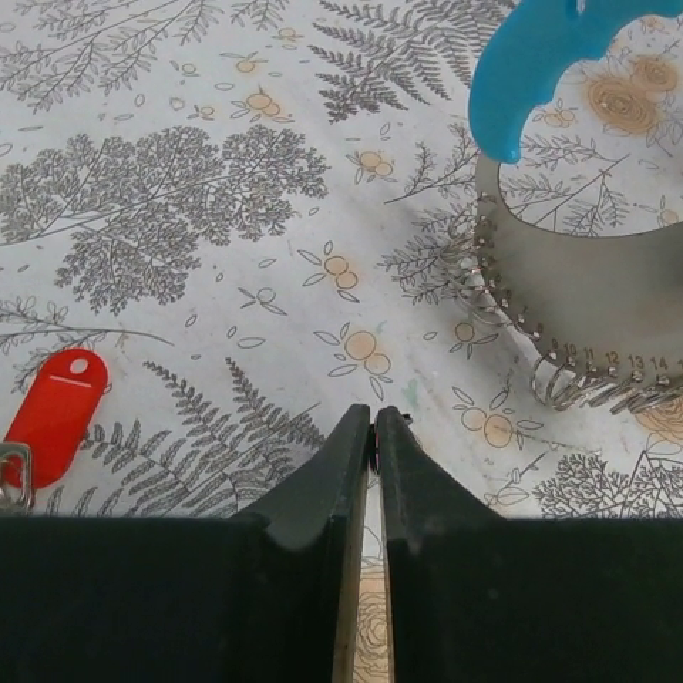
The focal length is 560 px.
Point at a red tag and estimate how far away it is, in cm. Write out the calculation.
Position in the image: (50, 423)
Endpoints: (33, 461), (87, 351)
Size in pixels = sqrt((87 - 33)^2 + (461 - 351)^2) = 123 px
Actual size ≈ 3.9 cm
Distance from the camera = focal length * actual size / size in pixels = 560 * 3.9 / 123 = 17.8 cm
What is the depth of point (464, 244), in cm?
24.1
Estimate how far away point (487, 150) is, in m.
0.184
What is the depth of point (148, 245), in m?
0.214
